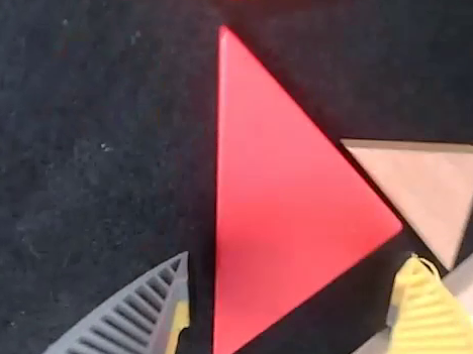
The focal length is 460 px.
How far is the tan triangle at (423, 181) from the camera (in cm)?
11.3
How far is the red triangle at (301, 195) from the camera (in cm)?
12.0
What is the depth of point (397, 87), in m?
0.111
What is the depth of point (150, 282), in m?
0.115
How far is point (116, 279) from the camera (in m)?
0.132
